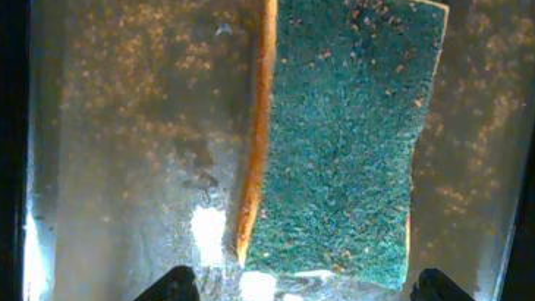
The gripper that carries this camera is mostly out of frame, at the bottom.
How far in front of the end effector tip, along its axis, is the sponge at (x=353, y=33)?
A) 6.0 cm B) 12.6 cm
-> A) 6.0 cm
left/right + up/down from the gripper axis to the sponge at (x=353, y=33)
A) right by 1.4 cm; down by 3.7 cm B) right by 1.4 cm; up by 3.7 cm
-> B) right by 1.4 cm; up by 3.7 cm
